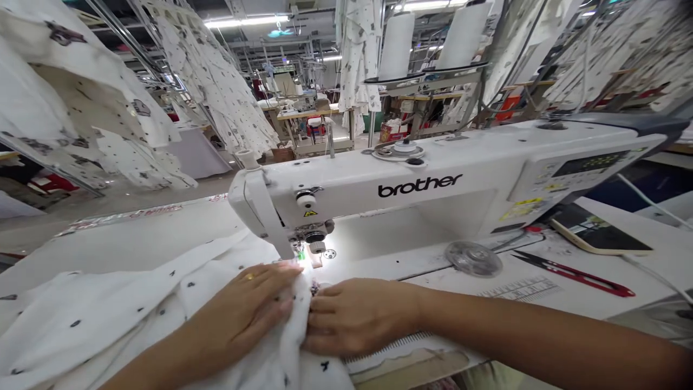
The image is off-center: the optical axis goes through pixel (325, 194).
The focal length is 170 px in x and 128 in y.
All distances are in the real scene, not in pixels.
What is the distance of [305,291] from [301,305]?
21 millimetres

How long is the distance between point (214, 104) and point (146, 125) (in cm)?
118.0

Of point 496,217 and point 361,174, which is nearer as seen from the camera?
point 361,174

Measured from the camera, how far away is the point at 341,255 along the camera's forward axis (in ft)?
0.984

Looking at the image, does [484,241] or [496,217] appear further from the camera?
[484,241]

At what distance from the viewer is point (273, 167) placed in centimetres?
18.3

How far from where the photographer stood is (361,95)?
5.053ft

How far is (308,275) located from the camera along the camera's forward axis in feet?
0.809

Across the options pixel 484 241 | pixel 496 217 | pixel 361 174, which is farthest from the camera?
pixel 484 241

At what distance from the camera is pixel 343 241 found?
1.060ft

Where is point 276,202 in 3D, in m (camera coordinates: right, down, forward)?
(-0.045, 0.010, 0.156)

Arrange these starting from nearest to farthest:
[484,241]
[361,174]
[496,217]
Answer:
[361,174] → [496,217] → [484,241]

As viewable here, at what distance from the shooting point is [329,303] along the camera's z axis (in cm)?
18.5

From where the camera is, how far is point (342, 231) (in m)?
0.343

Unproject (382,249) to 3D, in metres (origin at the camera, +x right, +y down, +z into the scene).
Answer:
(0.102, 0.131, 0.304)

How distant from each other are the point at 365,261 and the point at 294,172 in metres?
0.236

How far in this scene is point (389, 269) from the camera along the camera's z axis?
266 mm

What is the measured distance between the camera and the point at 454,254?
0.269 meters

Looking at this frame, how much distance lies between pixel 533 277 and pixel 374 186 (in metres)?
0.307

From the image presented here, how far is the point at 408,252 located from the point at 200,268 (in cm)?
34.8

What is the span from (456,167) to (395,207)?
0.240 meters

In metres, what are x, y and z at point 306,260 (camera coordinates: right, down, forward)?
(-0.033, 0.153, 0.291)
